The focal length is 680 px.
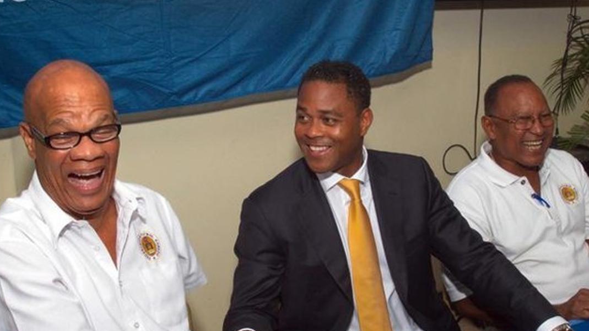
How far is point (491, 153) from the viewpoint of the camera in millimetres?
2460

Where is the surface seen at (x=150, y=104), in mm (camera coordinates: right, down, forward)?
(-492, -207, 2321)

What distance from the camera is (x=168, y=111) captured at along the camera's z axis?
250 cm

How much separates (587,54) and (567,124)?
502 mm

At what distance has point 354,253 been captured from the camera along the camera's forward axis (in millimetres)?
2000

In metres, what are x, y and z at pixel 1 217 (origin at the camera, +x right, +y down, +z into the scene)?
(-0.66, 0.12, 1.54)

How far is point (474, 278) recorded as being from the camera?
206 cm

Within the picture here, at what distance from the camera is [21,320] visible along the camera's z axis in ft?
4.76

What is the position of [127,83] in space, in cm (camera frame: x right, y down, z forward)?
(-55, -27, 226)

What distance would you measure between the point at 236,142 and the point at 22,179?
819 millimetres

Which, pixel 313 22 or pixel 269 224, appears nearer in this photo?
pixel 269 224

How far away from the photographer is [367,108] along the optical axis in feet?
6.96

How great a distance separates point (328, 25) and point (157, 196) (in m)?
1.09

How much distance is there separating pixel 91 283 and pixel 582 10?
3.06 metres

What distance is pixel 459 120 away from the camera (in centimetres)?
337

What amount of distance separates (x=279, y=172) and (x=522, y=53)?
4.97 ft

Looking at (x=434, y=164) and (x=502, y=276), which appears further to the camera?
(x=434, y=164)

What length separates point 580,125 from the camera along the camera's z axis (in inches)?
147

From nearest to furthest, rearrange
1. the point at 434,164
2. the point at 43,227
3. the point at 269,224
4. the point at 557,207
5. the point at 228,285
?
the point at 43,227
the point at 269,224
the point at 557,207
the point at 228,285
the point at 434,164

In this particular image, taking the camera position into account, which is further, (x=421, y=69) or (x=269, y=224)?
(x=421, y=69)

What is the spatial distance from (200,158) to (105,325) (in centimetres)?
112

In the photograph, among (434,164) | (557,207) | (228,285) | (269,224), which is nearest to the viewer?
(269,224)

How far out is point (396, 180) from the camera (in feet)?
6.96
